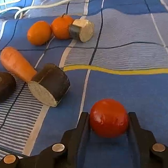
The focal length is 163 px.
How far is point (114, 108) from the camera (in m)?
0.108
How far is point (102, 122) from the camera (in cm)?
10.5
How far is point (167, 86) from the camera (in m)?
0.155
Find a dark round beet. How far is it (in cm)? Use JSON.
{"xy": [0, 87], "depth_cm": 14.7}
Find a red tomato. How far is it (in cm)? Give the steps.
Pixel: (109, 118)
Edge pixels: (89, 118), (128, 118)
Span in pixels = 128 - 89 = 39 px
Physical span: about 2.6 cm
Distance from the camera = focal length * physical span / span in pixels = 163 * 2.6 / 39 = 10.9 cm
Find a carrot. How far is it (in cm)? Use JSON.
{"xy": [16, 65], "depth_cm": 16.7}
